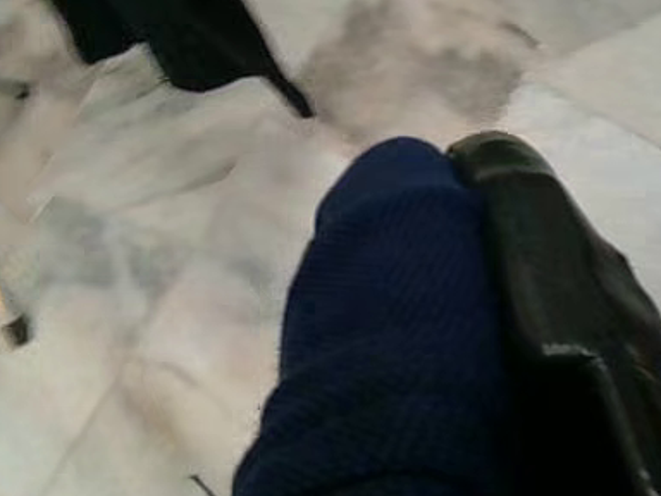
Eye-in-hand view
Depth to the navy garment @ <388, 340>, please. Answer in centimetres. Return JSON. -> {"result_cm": 6.1}
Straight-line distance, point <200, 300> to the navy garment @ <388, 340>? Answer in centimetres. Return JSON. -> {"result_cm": 84.2}
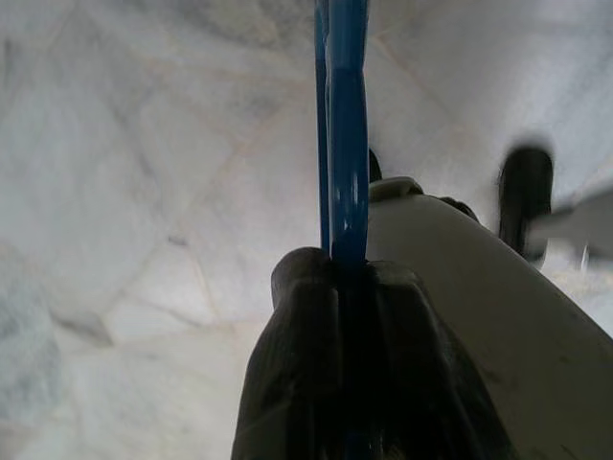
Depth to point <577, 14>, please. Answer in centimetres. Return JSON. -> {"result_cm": 52.5}
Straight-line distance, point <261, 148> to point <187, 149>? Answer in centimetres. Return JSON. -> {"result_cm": 11.7}
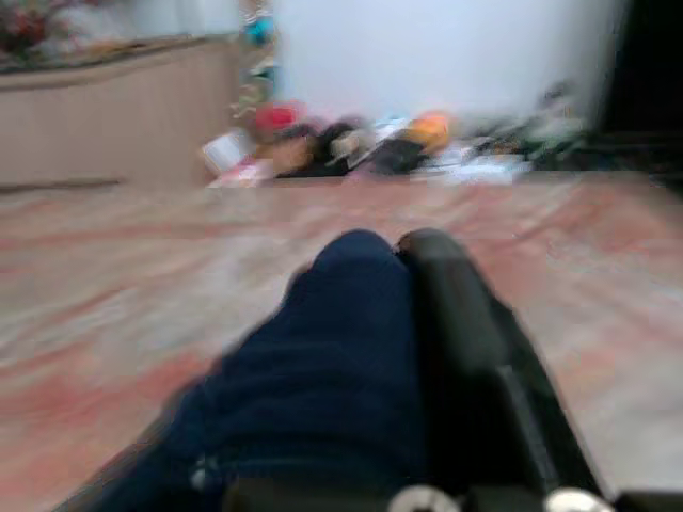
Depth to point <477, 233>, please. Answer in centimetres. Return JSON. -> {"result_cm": 40.7}
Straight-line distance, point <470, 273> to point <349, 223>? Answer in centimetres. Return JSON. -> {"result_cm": 38.9}
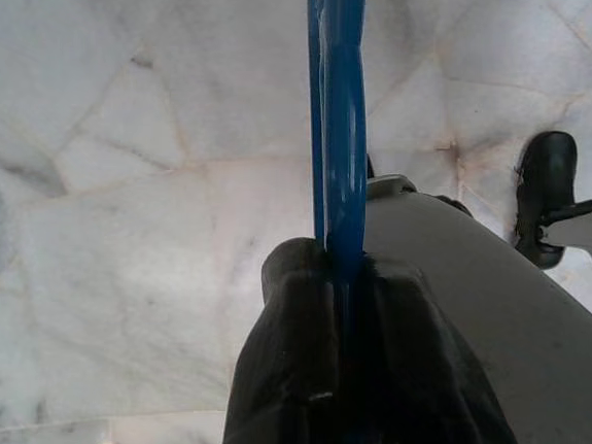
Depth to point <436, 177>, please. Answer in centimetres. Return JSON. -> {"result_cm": 60.4}
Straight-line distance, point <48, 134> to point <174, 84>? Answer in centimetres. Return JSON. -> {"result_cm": 21.8}
